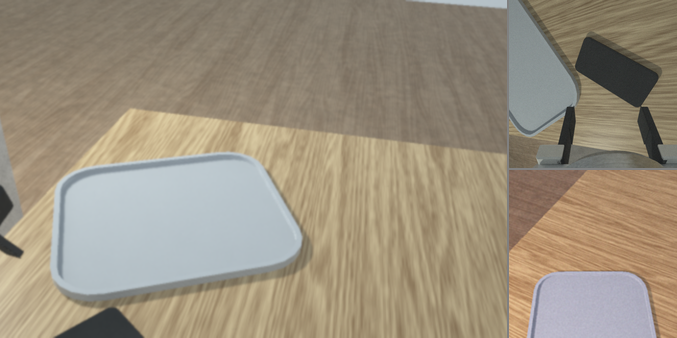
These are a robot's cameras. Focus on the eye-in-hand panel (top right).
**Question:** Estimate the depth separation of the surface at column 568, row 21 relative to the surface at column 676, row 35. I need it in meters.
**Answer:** 0.078

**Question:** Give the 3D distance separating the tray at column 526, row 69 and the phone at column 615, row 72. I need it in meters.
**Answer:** 0.239

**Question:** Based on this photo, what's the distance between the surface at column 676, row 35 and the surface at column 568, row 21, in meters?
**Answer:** 0.192

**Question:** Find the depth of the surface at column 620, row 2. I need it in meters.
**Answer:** 0.242

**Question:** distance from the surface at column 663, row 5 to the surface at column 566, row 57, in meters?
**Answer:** 0.201

